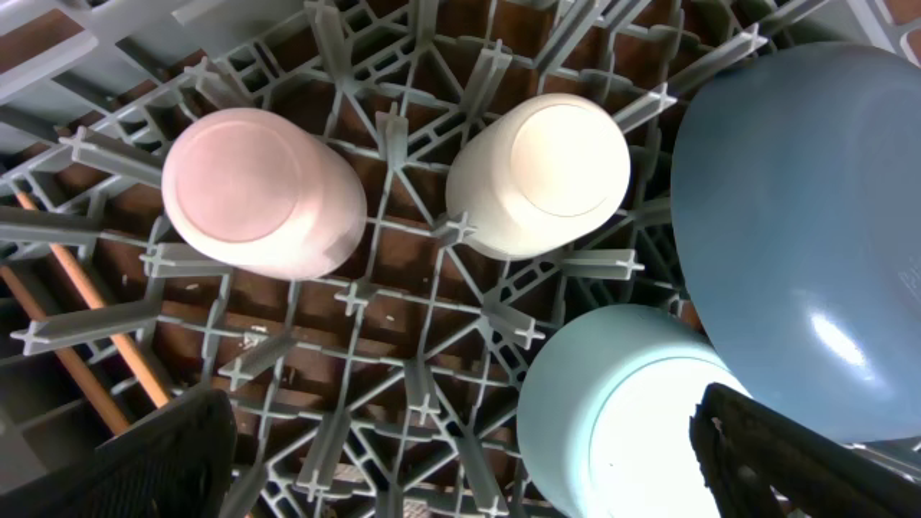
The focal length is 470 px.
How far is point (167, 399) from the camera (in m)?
0.244
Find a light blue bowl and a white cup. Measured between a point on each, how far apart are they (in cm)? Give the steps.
Light blue bowl: pixel (797, 164), depth ~ 18.5 cm
White cup: pixel (538, 177), depth ~ 17.6 cm
Offset across the image ~ 10.6 cm
Depth offset = 18.5 - 17.6 = 0.9 cm
Distance = sqrt(offset across the image**2 + depth offset**2) = sqrt(10.6**2 + 0.9**2) = 10.6 cm
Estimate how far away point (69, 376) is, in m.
0.246
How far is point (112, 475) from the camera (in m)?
0.069
